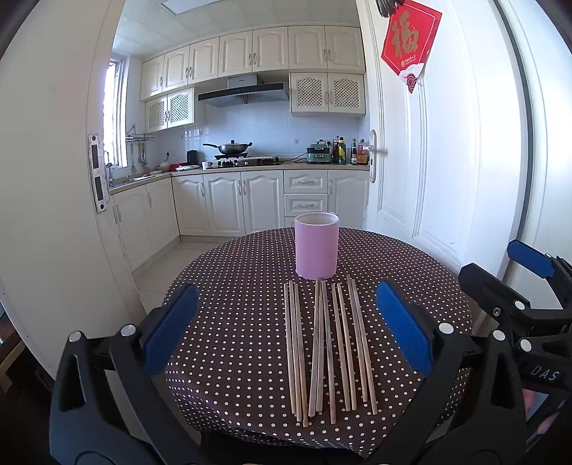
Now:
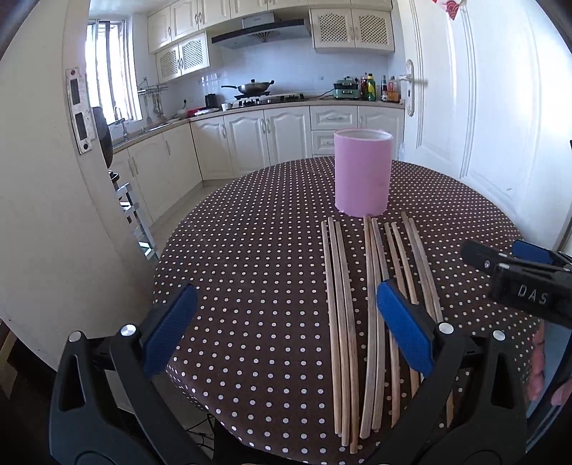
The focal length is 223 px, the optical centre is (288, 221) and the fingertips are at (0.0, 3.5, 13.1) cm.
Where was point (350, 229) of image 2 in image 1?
[305, 289]
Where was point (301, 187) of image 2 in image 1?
[270, 255]
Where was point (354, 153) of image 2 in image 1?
[310, 235]
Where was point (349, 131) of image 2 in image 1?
[309, 214]
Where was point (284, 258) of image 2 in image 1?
[256, 309]
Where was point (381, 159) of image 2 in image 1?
[331, 238]
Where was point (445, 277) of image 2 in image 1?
[374, 320]
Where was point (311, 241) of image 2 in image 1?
[276, 297]
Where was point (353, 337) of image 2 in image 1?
[302, 357]
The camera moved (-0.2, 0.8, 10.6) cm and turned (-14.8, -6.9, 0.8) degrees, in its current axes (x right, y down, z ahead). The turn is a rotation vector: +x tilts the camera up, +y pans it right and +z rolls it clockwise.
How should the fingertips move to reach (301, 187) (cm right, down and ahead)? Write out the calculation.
In image 1: (270, 255)
Lens distortion: too large to triangulate
Depth ≈ 38.0 cm
Right of the camera = (x - centre x) * depth / focal length = (301 - 288) * 38.0 / 223 = 2.2 cm
Down from the camera = (y - centre y) * depth / focal length = (187 - 221) * 38.0 / 223 = -5.8 cm
Offset = (right, down, depth) - fingertips = (2.2, -5.8, 38.0) - (0.0, 3.5, 13.1) = (2.2, -9.3, 24.9) cm
Would the fingertips close on that exact spot? no
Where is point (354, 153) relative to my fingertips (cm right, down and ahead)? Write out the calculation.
In image 1: (310, 235)
Lens distortion: too large to triangulate
Depth ≈ 24.4 cm
Right of the camera ≈ 7.7 cm
Down from the camera ≈ -8.0 cm
Offset = (right, down, depth) - fingertips = (7.7, -8.0, 24.4) - (0.0, 3.5, 13.1) = (7.7, -11.5, 11.3) cm
Would the fingertips close on that exact spot? no
